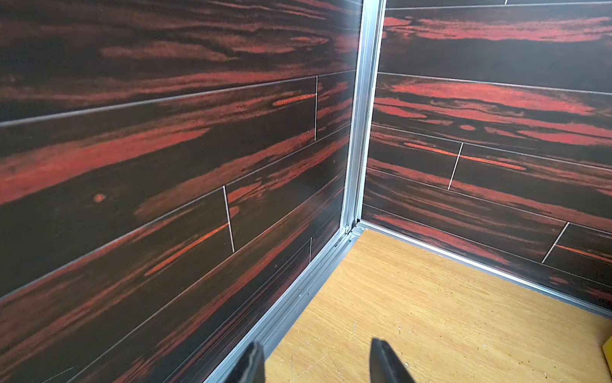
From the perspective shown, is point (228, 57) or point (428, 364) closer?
point (228, 57)

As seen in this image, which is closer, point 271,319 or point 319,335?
point 319,335

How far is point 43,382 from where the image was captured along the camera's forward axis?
228 millimetres

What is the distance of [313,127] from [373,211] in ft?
1.127

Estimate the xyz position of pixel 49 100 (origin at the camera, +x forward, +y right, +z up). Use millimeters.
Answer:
(193, -182, 60)

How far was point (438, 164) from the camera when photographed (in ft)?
1.922

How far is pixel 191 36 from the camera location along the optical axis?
26.4 cm

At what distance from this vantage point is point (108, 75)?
0.218 m

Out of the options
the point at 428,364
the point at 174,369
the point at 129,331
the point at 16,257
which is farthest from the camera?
the point at 428,364

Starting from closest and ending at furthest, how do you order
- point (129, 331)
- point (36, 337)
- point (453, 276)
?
point (36, 337) → point (129, 331) → point (453, 276)

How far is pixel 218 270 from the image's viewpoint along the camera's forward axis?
37.8 centimetres

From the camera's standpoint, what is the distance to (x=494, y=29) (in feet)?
1.494

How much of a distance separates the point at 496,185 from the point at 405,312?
31.5cm

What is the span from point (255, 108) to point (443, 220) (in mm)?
518

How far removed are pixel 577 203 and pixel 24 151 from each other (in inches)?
29.97

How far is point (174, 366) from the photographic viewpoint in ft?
1.157

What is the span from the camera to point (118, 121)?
0.754ft

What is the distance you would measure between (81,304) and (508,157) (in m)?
0.684

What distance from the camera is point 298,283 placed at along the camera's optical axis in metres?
0.575

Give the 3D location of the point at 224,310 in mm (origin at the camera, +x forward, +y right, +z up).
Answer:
(412, -132, -182)

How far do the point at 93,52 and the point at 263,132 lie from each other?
0.203 metres

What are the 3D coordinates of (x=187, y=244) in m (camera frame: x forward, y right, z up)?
(0.321, -0.147, -0.062)

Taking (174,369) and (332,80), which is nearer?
(174,369)
